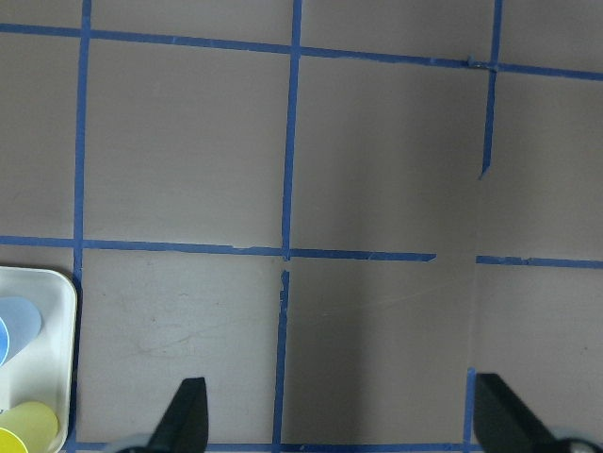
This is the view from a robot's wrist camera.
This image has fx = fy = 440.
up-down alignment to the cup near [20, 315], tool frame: 0.068 m down.
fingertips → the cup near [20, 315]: 0.435 m.
